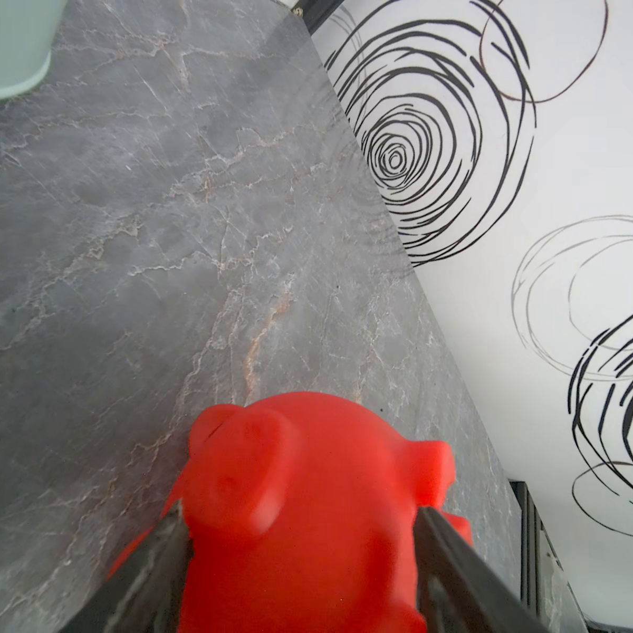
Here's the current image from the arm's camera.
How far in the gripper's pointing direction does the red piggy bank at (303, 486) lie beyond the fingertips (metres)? 0.006
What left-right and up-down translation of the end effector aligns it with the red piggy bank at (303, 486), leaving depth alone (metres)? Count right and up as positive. [+0.001, +0.005]
